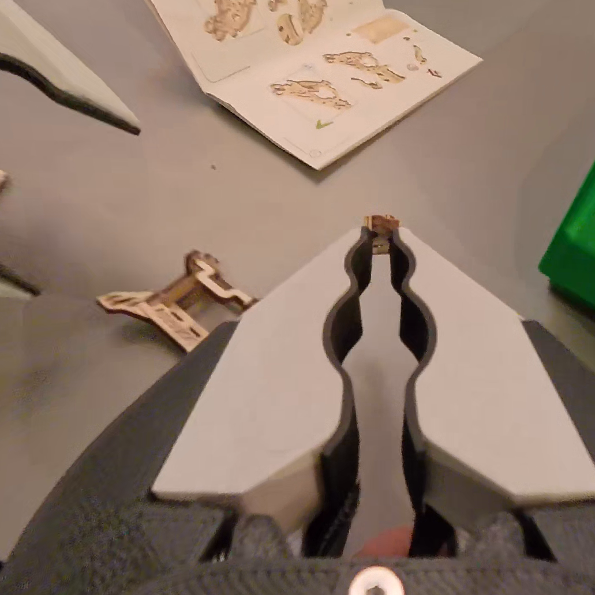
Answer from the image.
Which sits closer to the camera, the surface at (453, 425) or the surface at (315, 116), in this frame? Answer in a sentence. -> Comparing the surface at (453, 425) with the surface at (315, 116), the nearer to the camera is the surface at (453, 425).
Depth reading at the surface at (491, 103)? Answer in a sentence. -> The depth of the surface at (491, 103) is 272 millimeters.
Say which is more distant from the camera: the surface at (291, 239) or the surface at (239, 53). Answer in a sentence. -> Looking at the surface at (291, 239) and the surface at (239, 53), the one further back is the surface at (239, 53).
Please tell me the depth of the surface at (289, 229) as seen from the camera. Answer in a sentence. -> Looking through the camera, the surface at (289, 229) is about 226 millimeters away.
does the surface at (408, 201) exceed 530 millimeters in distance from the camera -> No.
